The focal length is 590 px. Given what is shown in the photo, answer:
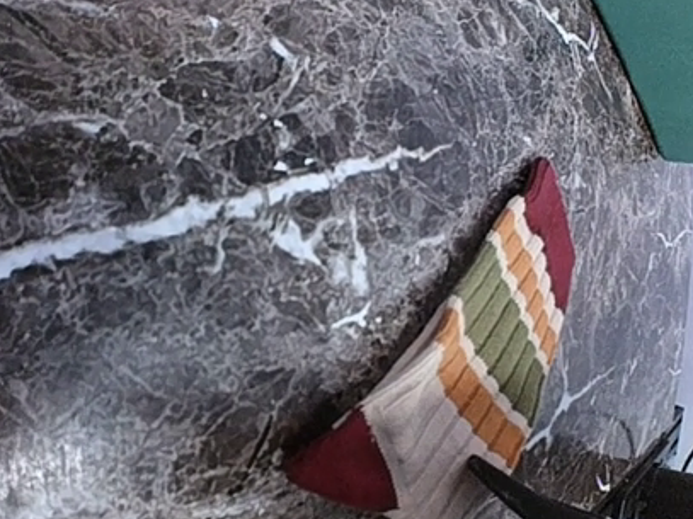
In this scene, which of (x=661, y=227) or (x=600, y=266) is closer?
(x=600, y=266)

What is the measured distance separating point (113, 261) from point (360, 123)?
9.3cm

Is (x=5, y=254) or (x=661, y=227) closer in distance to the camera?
(x=5, y=254)

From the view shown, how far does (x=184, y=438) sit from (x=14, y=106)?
9.2 cm

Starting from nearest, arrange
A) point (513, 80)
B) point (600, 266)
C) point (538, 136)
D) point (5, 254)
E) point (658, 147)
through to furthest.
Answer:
1. point (5, 254)
2. point (513, 80)
3. point (538, 136)
4. point (600, 266)
5. point (658, 147)

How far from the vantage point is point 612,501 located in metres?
0.458

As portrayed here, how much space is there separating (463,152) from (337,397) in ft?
0.361

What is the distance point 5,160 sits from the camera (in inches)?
4.19

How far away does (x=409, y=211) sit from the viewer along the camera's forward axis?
0.206 m

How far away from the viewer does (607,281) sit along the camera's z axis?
1.237ft

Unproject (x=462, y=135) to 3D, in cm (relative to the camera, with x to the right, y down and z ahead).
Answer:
(4.7, -4.9, 22.9)

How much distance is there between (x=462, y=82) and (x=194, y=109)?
0.415ft

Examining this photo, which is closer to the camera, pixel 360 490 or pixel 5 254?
pixel 5 254

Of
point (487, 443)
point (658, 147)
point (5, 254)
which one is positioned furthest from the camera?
point (658, 147)

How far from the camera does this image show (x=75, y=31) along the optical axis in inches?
4.51

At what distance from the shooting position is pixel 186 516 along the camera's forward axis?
0.478 feet

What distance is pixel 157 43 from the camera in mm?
130

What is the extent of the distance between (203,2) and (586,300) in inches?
11.62

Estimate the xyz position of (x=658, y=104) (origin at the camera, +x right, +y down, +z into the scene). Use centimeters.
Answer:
(24.8, -11.9, 40.7)

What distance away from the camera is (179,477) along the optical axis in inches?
5.65

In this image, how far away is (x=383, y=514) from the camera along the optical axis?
19.5cm

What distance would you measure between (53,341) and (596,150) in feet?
1.094

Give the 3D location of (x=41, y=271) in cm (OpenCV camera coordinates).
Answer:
(-6.6, 0.3, 11.4)
